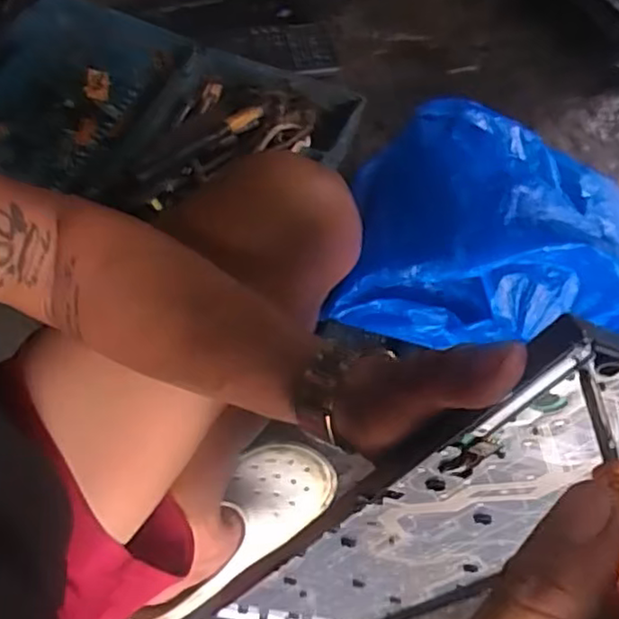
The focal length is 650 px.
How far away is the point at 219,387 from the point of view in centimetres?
36.1

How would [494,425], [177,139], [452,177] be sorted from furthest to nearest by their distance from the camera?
[177,139], [452,177], [494,425]

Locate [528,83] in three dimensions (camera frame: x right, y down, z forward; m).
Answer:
(0.393, -0.407, 1.124)

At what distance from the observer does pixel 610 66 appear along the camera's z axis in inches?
41.75

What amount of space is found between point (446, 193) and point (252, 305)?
19.20 inches

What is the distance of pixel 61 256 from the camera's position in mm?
392

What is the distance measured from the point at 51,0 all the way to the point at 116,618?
1.009 metres

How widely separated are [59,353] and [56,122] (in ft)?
2.279

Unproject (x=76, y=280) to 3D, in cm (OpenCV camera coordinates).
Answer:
(-13.8, -1.8, 39.1)

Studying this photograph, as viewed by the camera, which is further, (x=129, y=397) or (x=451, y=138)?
(x=451, y=138)

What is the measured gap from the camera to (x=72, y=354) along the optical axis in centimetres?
46.1

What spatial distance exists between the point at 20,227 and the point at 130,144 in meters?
0.693

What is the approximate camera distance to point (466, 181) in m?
0.781

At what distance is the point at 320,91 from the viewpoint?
1084mm

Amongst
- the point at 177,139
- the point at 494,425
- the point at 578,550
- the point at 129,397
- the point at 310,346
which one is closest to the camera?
the point at 578,550

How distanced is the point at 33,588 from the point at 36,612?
0.046 feet

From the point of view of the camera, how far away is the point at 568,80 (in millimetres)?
1097

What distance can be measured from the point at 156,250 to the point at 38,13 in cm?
92.2

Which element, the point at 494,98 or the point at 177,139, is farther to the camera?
the point at 494,98

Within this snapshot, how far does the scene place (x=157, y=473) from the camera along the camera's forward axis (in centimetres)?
52.5

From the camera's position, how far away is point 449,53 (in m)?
1.203

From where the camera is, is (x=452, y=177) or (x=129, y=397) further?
(x=452, y=177)

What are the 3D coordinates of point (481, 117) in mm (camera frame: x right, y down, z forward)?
(251, -281, 918)
